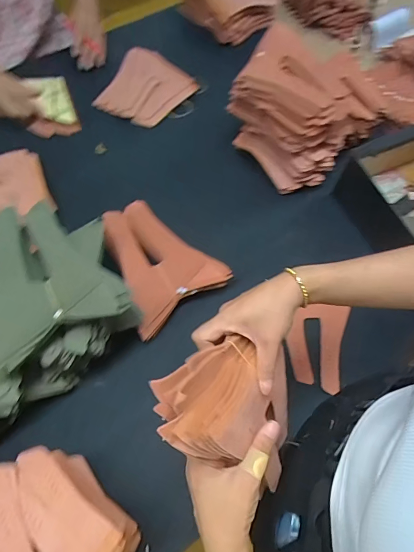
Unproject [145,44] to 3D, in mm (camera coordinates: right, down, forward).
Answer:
(-144, -546, 875)

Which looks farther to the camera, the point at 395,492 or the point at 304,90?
the point at 304,90

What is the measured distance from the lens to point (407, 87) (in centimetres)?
84.9

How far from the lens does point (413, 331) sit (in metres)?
0.558

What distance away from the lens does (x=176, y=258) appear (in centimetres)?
62.1

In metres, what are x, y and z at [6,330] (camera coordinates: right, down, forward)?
(-0.264, 0.071, 0.487)

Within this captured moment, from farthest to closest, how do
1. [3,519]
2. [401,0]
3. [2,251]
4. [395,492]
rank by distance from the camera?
[401,0]
[2,251]
[3,519]
[395,492]

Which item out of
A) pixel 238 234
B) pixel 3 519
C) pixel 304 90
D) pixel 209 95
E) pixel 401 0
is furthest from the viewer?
pixel 401 0

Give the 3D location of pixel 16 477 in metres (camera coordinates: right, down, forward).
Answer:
(-0.210, 0.224, 0.409)

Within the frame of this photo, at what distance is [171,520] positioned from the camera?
1.763 ft

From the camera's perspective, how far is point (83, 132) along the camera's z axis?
2.486 feet

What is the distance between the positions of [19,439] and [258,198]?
568 mm

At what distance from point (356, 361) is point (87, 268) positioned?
43.3cm

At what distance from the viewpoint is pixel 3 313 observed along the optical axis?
0.494 metres

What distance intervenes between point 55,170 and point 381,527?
765 mm

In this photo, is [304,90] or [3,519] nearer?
[3,519]

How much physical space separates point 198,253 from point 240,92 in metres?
0.277

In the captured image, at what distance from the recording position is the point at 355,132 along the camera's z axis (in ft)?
2.385

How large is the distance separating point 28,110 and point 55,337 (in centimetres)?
50.0

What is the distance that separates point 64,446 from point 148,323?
219mm

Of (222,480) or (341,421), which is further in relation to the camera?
(341,421)

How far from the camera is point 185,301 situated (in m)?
0.613

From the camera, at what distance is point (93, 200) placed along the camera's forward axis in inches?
28.96
